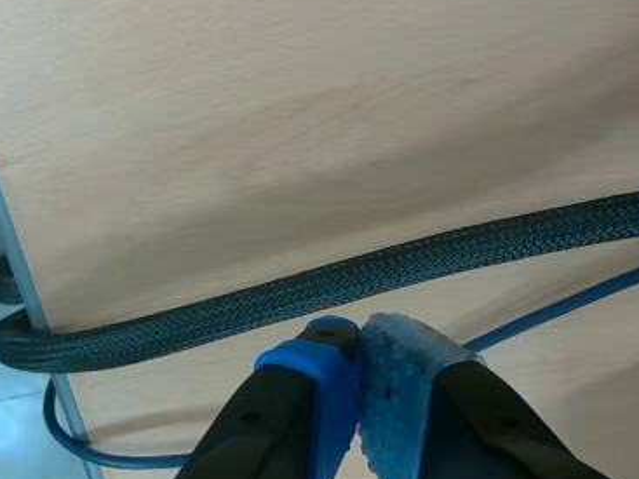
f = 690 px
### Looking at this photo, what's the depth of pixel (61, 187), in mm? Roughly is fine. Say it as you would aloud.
two hundred forty-seven millimetres

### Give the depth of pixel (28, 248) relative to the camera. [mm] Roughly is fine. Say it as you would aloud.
two hundred fifty-two millimetres

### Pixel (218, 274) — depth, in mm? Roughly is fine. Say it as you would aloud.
two hundred fifty-six millimetres

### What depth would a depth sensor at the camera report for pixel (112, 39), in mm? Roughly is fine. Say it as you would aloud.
two hundred thirty-four millimetres

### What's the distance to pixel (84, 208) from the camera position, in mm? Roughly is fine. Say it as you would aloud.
two hundred forty-nine millimetres

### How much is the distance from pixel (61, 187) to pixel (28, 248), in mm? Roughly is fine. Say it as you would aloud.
twenty-seven millimetres

